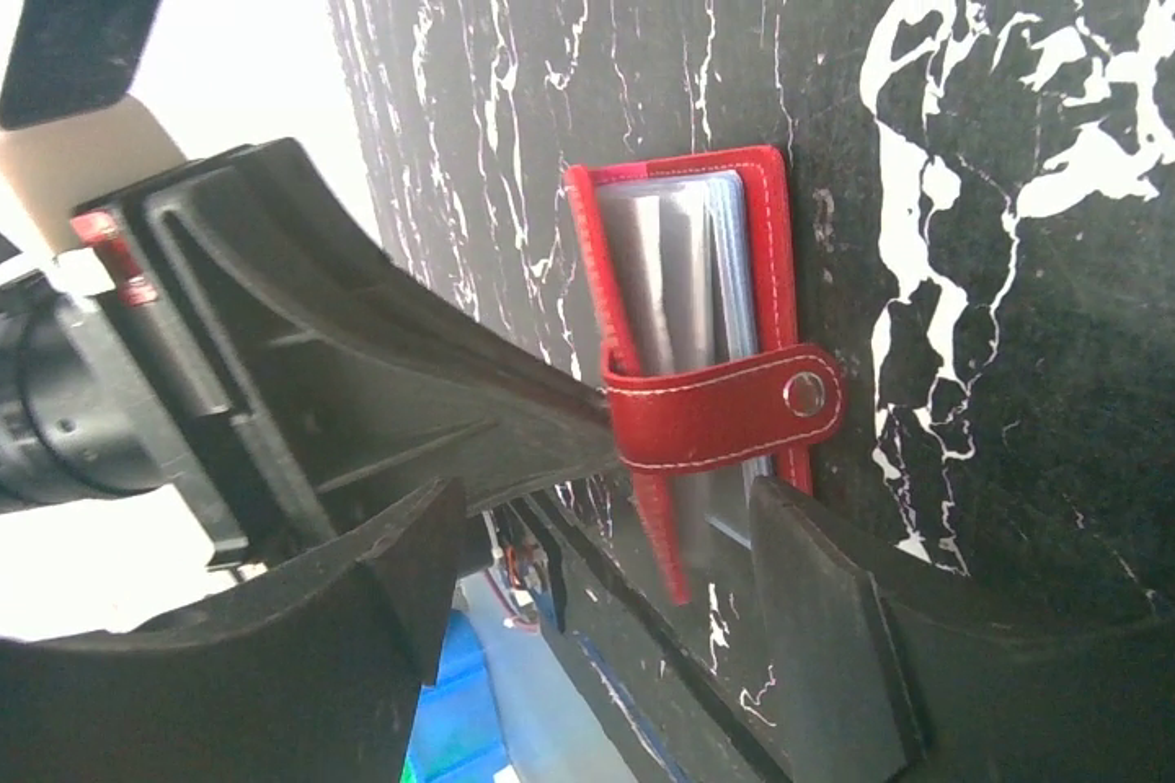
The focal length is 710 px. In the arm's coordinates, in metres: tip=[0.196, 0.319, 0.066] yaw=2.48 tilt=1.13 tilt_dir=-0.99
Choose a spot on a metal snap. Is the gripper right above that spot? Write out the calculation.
Metal snap: at (803, 392)
Spot straight below the gripper: (678, 465)
Offset right in the image: about 0.006 m
Offset up in the image: about 0.015 m
Image right, in the arm's axes = (cos(yaw), sin(yaw)) = (cos(2.48), sin(2.48)) = (-0.789, 0.614)
Image up, in the arm's axes = (-sin(yaw), cos(yaw)) = (-0.614, -0.789)
Move = offset right * image right + offset up * image up = 0.006 * (-0.789, 0.614) + 0.015 * (-0.614, -0.789) = (-0.014, -0.008) m
Goal = tip + move = (0.196, 0.319) + (-0.014, -0.008) = (0.182, 0.311) m
Length of the move = sqrt((-0.014)^2 + (-0.008)^2) = 0.016 m
Lined up (within 0.02 m)? 0.016 < 0.02, so yes
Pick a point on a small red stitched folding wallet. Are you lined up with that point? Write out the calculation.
Small red stitched folding wallet: at (744, 408)
Spot straight below the gripper: (678, 465)
Offset right in the image: about 0.003 m
Offset up in the image: about 0.012 m
Image right, in the arm's axes = (cos(yaw), sin(yaw)) = (cos(2.48), sin(2.48)) = (-0.789, 0.614)
Image up, in the arm's axes = (-sin(yaw), cos(yaw)) = (-0.614, -0.789)
Move = offset right * image right + offset up * image up = 0.003 * (-0.789, 0.614) + 0.012 * (-0.614, -0.789) = (-0.010, -0.008) m
Goal = tip + move = (0.196, 0.319) + (-0.010, -0.008) = (0.186, 0.311) m
Length of the move = sqrt((-0.010)^2 + (-0.008)^2) = 0.013 m
Lined up (within 0.02 m)? 0.013 < 0.02, so yes
